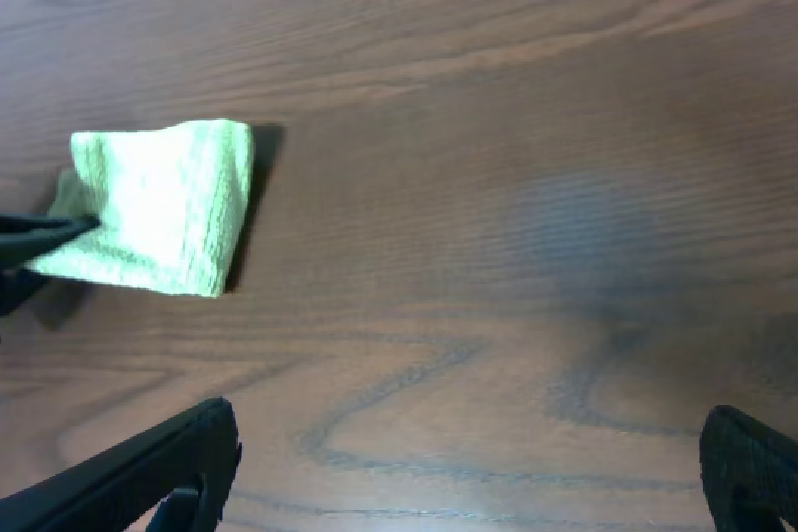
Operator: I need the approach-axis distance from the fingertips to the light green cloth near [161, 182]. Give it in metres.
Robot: Estimated 0.230 metres.
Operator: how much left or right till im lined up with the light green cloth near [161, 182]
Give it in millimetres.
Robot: Roughly 198 millimetres to the left.
